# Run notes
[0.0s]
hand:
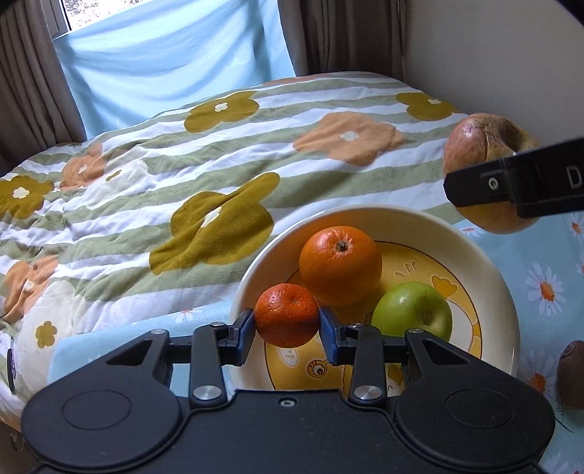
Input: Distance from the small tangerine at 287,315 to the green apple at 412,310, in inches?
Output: 2.9 in
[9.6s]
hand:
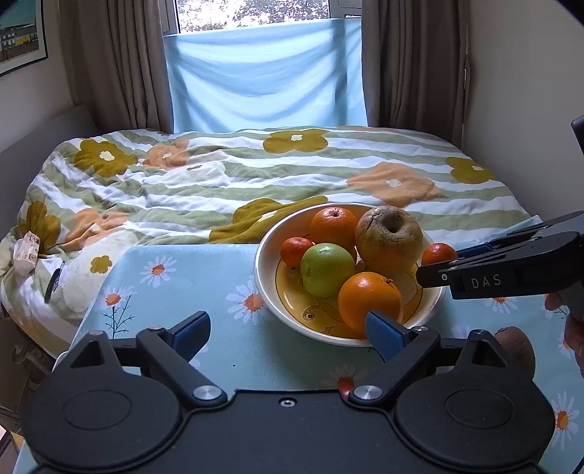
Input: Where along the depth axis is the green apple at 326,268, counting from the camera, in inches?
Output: 9.7 in
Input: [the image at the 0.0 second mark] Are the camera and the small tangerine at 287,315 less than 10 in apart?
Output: yep
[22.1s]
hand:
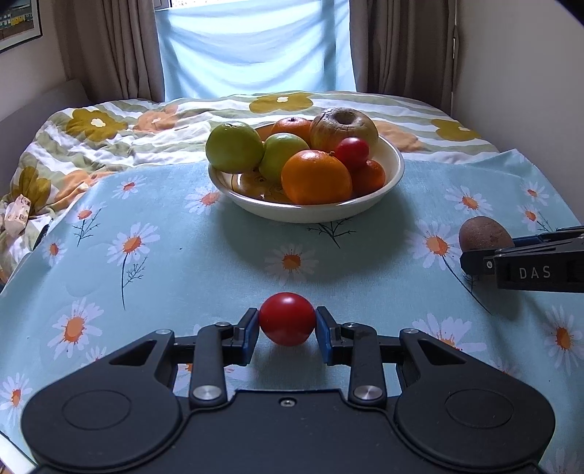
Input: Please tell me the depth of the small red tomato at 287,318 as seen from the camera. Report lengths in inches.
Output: 5.4 in
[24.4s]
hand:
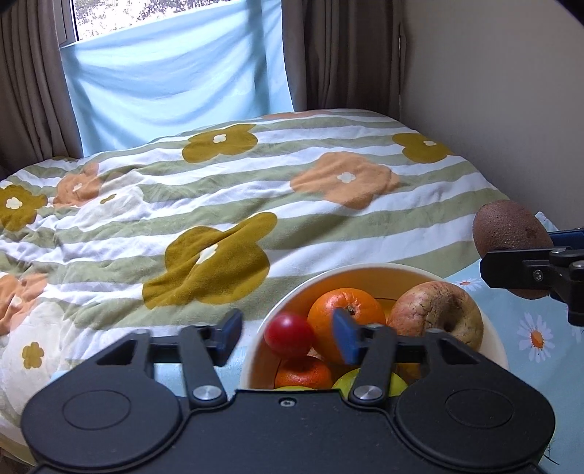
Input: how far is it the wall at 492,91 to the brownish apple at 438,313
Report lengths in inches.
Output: 38.4 in
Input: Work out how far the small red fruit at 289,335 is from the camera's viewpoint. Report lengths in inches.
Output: 6.7 in
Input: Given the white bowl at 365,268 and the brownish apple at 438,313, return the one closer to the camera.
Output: the brownish apple
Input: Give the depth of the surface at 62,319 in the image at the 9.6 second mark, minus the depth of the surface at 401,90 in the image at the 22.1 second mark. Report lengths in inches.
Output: -26.5 in
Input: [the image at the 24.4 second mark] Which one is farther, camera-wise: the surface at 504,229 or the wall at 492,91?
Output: the wall at 492,91
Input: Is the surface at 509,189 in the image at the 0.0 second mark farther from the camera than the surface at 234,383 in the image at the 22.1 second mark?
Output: nope
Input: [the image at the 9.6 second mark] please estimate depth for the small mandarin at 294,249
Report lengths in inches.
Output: 11.2 in
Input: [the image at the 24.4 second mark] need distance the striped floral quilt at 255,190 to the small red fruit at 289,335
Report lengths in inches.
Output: 21.8 in
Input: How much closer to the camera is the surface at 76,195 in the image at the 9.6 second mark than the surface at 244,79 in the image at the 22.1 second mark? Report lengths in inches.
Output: 20.0 in
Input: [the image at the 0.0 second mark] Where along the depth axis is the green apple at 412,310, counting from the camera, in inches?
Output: 5.6 in
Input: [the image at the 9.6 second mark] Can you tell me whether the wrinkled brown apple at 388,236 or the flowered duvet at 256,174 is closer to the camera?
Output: the wrinkled brown apple
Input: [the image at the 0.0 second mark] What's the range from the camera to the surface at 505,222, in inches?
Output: 4.2 in
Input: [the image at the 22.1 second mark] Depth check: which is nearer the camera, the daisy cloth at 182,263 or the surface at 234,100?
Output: the daisy cloth at 182,263
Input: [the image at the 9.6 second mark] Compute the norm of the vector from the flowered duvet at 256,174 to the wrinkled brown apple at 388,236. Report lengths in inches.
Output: 28.0 in
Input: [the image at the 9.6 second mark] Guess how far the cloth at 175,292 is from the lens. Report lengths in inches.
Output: 11.7 in
